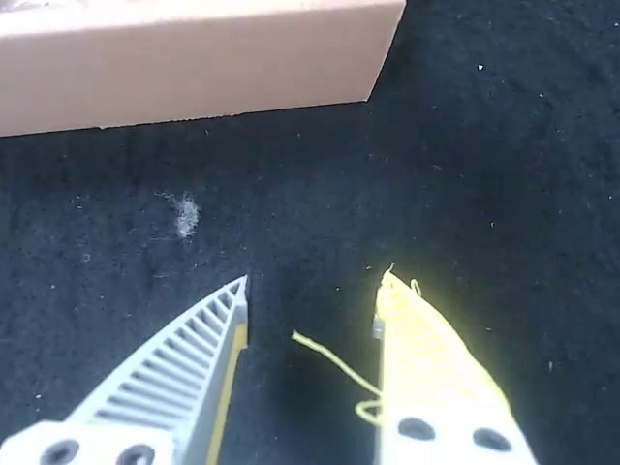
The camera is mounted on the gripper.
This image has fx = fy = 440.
depth of point (580,449)
(a) 139 mm (b) 250 mm
a
Tell me the distance from the viewpoint to point (44,419).
(a) 136 mm (b) 81 mm (c) 48 mm
a
Tell me if point (416,208) is beyond 100 mm from the camera.
(a) Yes (b) No
a
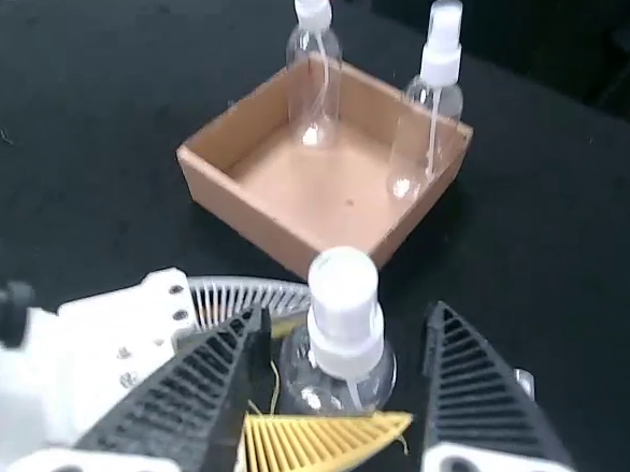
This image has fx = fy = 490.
depth of point (574,223)
(a) 1406 mm (b) 352 mm (c) 704 mm
b
Tell me the distance from the viewpoint to point (417,128).
(a) 504 mm (b) 300 mm
b
Tell me if point (15,132) is beyond 200 mm from the camera.
(a) Yes (b) No
a
